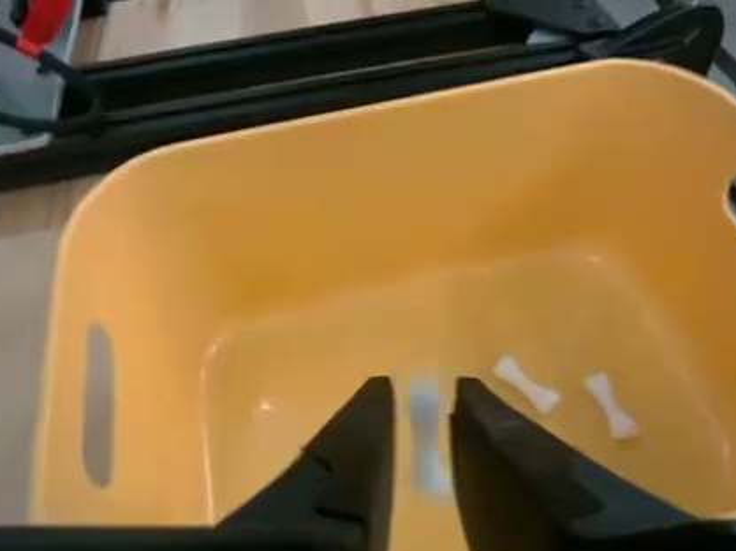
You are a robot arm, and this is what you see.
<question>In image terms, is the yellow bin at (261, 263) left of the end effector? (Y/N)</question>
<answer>Y</answer>
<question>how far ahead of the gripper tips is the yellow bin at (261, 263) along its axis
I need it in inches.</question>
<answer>4.3 inches</answer>
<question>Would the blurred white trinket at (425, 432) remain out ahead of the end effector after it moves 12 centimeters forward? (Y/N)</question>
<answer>N</answer>
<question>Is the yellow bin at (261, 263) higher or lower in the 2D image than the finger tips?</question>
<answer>higher</answer>
